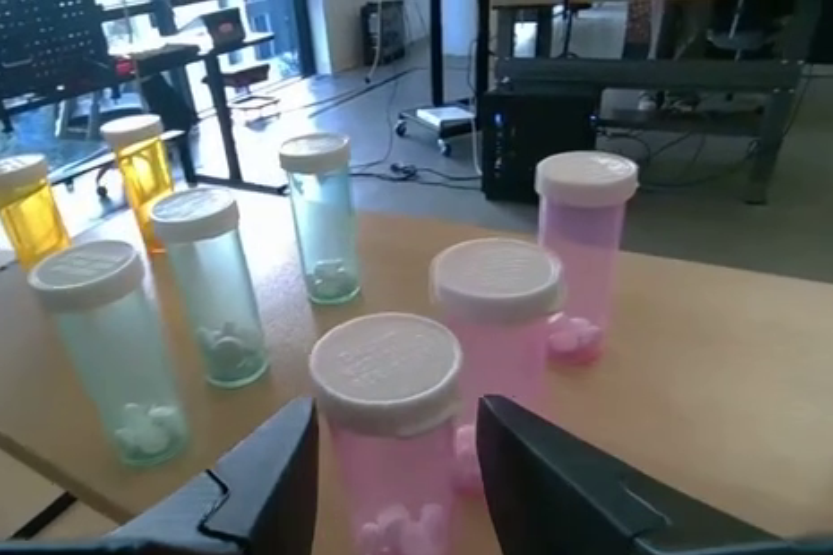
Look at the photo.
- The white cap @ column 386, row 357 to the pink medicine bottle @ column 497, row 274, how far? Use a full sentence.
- The straight-line distance between the white cap @ column 386, row 357 and the pink medicine bottle @ column 497, row 274 is 2.8 cm.
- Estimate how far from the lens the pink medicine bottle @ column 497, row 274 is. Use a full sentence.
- Looking through the camera, the pink medicine bottle @ column 497, row 274 is about 11.5 cm away.
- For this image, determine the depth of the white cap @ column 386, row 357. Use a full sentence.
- The range from the camera to the white cap @ column 386, row 357 is 10.8 cm.
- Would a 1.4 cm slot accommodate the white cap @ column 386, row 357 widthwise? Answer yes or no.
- no
